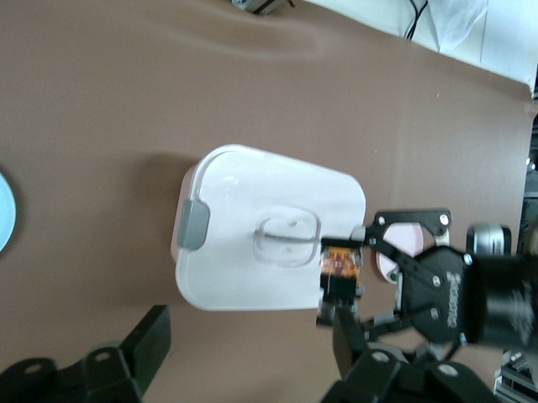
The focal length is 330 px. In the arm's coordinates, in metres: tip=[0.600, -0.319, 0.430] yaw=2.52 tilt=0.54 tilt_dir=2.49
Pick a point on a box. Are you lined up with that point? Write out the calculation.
Box: at (252, 193)
Going straight down, the gripper lands at: (129, 222)
Error right in the picture ~ 0.147 m
Error up in the picture ~ 0.047 m
Picture right, in the arm's axes = (cos(yaw), sin(yaw)) = (cos(2.52), sin(2.52)) = (-0.813, 0.582)
Picture up, in the arm's axes = (-sin(yaw), cos(yaw)) = (-0.582, -0.813)
Move = error right * picture right + error up * picture up = 0.147 * (-0.813, 0.582) + 0.047 * (-0.582, -0.813) = (-0.147, 0.047) m
New position = tip + move = (0.600, -0.319) + (-0.147, 0.047) = (0.453, -0.272) m
Length of the move = sqrt((-0.147)**2 + 0.047**2) = 0.154 m
Lined up (within 0.02 m)? 0.154 >= 0.02, so no
